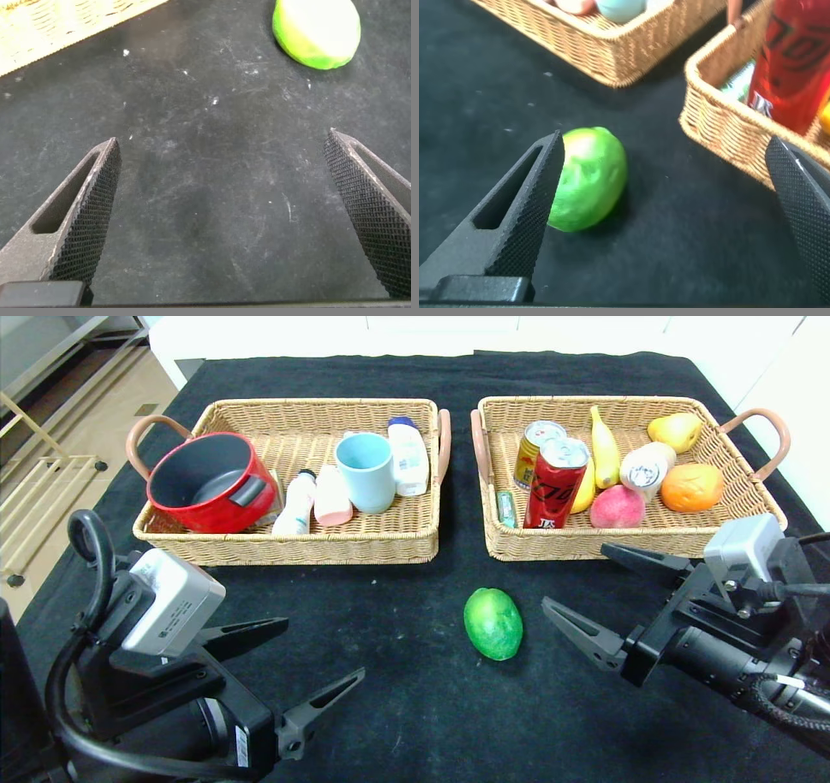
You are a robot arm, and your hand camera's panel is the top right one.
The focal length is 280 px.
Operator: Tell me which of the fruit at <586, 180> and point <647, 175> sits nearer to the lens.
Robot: The closer one is the fruit at <586, 180>.
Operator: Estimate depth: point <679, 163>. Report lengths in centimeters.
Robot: That's 25.8 centimeters.
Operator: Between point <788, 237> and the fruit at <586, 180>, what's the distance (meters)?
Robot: 0.164 meters
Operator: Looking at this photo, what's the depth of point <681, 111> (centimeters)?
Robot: About 29.3 centimeters from the camera.
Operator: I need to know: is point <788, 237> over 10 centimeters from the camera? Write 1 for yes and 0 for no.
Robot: 1
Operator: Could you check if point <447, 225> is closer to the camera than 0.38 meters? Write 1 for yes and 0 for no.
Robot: 1
